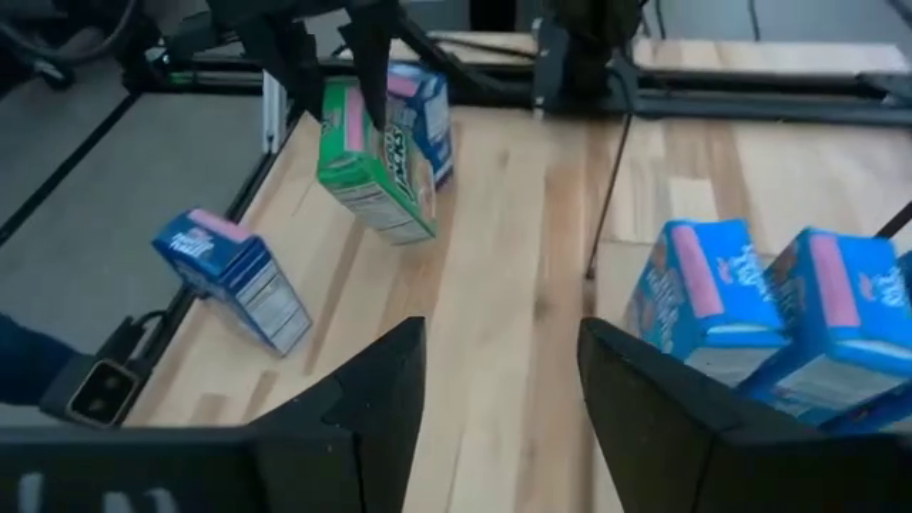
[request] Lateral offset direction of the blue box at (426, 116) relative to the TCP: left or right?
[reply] left
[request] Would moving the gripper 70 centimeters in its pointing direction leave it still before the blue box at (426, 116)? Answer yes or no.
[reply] no
